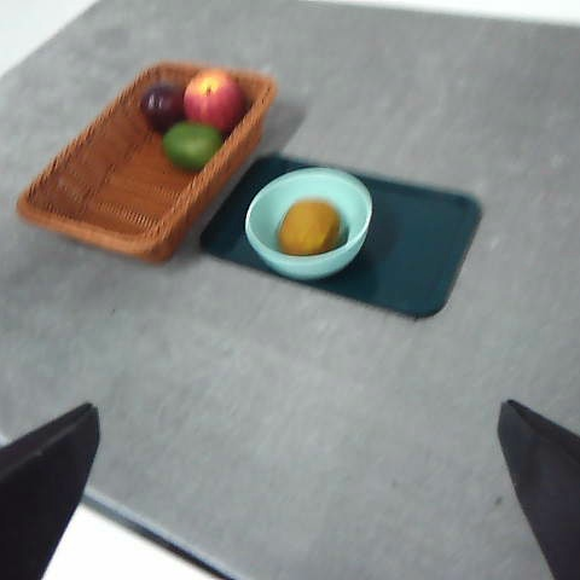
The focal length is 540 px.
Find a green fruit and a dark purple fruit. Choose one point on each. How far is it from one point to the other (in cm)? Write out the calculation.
Green fruit: at (193, 144), depth ≈ 60.6 cm
Dark purple fruit: at (160, 105), depth ≈ 64.9 cm
Offset across the image ≈ 7.4 cm
Depth offset = 64.9 - 60.6 = 4.3 cm
Distance = √(offset across the image² + depth offset²) = √(7.4² + 4.3²) = 8.6 cm
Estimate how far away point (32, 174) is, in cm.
70.8
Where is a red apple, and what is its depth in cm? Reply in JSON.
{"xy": [215, 99], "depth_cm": 61.9}
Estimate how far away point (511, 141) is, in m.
0.613
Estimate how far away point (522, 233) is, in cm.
53.7
